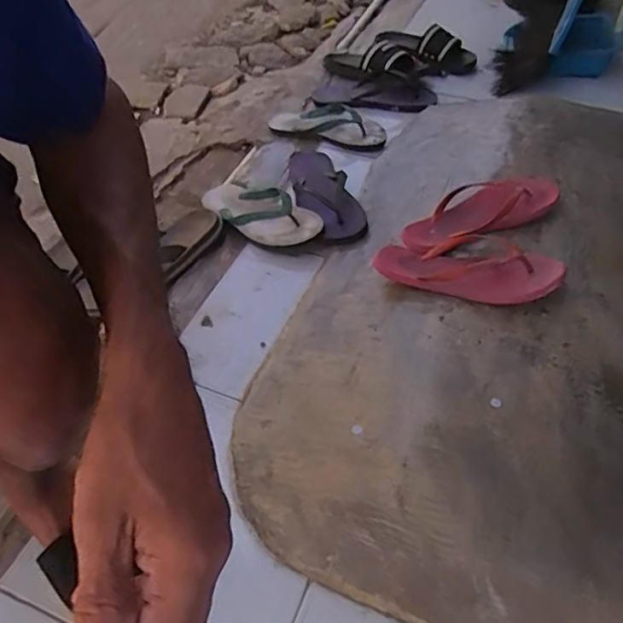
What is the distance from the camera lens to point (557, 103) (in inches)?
44.14

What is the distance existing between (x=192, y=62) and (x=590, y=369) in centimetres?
130.2

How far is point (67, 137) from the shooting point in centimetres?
32.7

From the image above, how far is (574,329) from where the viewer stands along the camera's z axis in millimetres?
712

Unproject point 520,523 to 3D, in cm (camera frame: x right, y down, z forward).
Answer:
(20.3, 20.6, 54.9)

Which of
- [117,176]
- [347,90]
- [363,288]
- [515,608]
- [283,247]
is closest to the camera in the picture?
[117,176]

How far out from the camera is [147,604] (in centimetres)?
22.4

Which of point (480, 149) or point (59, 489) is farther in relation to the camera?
point (480, 149)

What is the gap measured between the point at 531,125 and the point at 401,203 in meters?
0.318

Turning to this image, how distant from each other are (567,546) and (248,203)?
0.714 meters

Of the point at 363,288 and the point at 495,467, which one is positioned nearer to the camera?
the point at 495,467

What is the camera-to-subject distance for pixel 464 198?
0.871 metres

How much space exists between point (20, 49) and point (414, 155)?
2.862 ft

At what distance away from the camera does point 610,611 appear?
0.505 metres

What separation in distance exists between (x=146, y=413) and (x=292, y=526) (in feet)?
1.341

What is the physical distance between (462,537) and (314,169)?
74.8cm

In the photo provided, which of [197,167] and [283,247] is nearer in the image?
[283,247]

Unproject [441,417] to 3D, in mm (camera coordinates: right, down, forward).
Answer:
(147, 120, 636)

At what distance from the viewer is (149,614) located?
22.3cm

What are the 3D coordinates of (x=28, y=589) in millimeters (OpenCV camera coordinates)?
(-296, 291, 591)

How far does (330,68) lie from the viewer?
1.400 meters

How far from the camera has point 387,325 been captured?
2.497 feet

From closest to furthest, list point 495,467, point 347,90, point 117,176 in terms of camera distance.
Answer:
point 117,176 < point 495,467 < point 347,90
